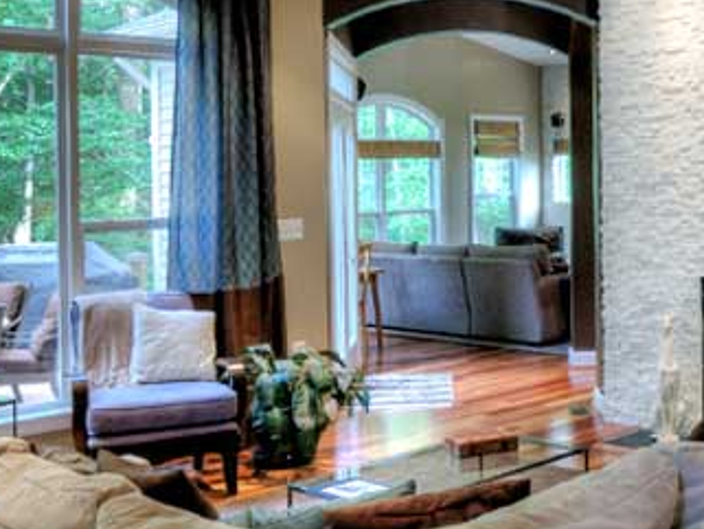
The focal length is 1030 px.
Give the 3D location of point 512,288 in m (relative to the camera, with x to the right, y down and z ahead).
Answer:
(1.44, 0.22, 9.16)

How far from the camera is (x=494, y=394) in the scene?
7.19 metres

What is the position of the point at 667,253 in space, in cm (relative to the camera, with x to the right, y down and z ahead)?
(187, -6, 599)

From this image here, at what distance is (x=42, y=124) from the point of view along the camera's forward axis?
5670 millimetres

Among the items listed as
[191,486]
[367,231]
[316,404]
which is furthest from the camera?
[367,231]

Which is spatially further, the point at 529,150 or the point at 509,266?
the point at 529,150

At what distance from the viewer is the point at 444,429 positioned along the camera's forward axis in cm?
614

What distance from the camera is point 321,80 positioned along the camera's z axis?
21.7ft

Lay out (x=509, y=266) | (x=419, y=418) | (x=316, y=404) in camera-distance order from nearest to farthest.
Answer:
(x=316, y=404) → (x=419, y=418) → (x=509, y=266)

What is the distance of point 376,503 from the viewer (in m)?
2.22

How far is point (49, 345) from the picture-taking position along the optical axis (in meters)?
5.73

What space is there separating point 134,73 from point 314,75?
3.80ft

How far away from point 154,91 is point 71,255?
107 centimetres

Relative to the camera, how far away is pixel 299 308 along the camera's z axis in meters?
6.58

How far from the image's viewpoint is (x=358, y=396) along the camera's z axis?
548 cm

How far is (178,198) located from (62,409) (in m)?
1.31

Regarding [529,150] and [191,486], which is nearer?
[191,486]

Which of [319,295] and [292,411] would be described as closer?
[292,411]

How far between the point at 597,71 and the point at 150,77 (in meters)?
2.74

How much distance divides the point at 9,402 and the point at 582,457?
236 centimetres

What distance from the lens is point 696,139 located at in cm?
580

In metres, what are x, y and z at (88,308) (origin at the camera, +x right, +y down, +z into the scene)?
(-1.34, 0.22, 5.40)

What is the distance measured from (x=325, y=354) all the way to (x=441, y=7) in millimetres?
3658
